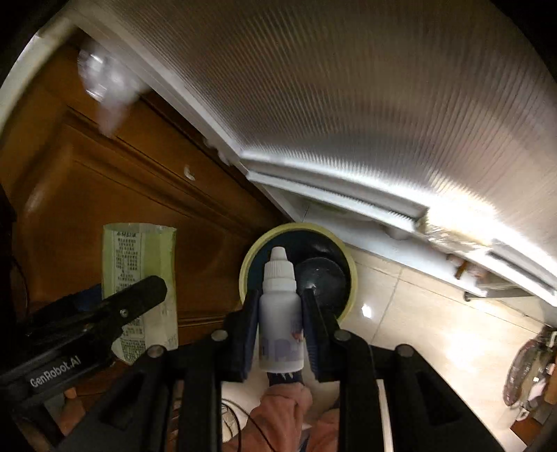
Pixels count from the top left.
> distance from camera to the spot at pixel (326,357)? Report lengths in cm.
Maybe 7.2 centimetres.
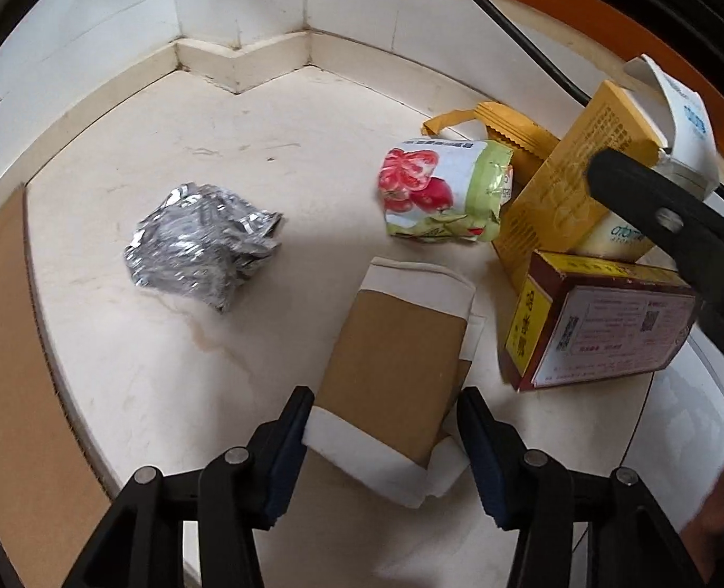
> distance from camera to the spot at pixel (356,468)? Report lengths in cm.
Maybe 8.9 centimetres.
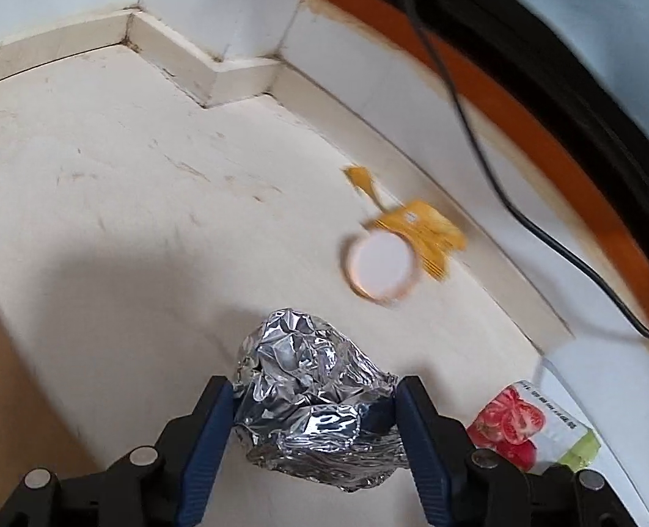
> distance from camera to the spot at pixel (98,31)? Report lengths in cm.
Maybe 26.7 centimetres.
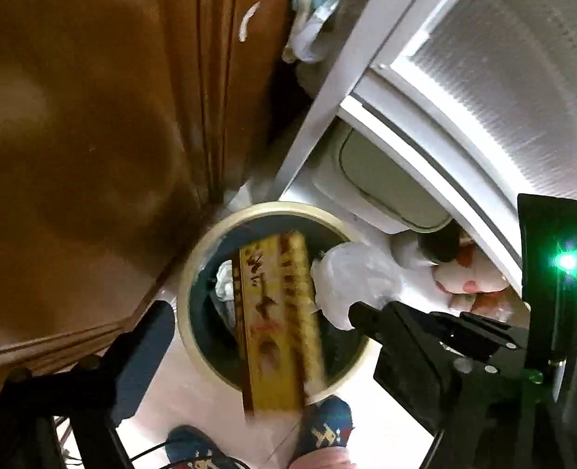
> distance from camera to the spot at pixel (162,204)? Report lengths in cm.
Maybe 22.1 centimetres.
